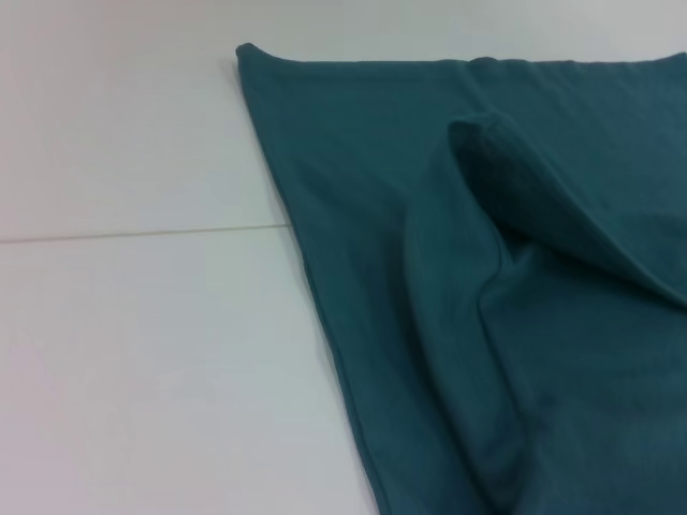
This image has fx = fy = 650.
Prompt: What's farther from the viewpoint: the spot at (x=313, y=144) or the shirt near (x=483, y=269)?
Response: The spot at (x=313, y=144) is further away.

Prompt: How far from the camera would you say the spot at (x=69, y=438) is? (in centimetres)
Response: 23.0 cm or so.

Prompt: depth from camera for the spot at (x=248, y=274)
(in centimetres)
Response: The depth is 30.5 cm.

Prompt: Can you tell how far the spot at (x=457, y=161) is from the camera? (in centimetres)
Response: 31.6 cm or so.

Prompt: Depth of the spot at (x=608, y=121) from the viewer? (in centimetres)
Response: The spot at (x=608, y=121) sits about 46.8 cm away.

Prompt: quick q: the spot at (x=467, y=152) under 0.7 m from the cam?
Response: Yes

